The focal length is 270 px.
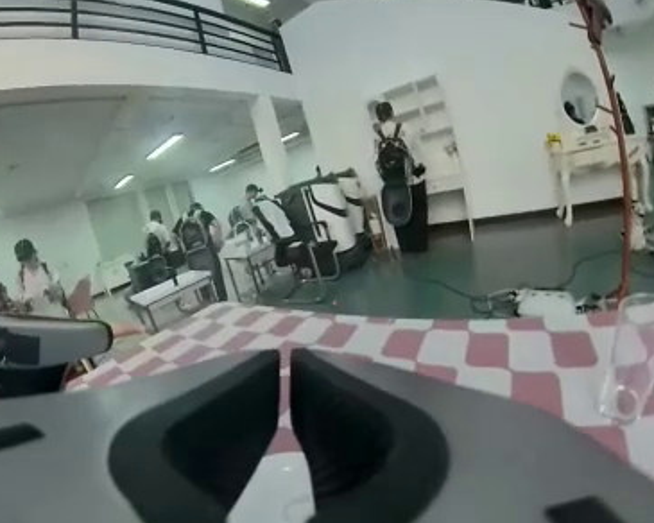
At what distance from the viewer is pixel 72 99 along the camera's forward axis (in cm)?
176.5

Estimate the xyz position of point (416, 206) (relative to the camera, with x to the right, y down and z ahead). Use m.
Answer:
(0.997, -0.582, 2.920)

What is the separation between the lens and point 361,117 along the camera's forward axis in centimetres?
337.5

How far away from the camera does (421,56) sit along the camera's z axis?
2718 millimetres

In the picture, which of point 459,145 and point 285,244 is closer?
point 285,244

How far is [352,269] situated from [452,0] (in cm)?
350.7

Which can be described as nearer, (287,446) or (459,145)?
(287,446)

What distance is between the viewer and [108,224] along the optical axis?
15.181ft

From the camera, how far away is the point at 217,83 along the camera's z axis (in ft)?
8.224

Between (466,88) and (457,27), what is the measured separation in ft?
2.543

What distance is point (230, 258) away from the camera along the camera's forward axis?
120.14 inches

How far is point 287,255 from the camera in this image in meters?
2.424

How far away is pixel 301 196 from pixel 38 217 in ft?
17.656

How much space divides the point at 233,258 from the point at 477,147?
3.173 metres

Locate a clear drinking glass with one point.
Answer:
[628, 360]

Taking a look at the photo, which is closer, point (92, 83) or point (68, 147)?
point (92, 83)

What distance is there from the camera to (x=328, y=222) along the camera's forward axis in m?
2.822

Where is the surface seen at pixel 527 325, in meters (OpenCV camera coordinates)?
(0.339, 0.115, 0.417)
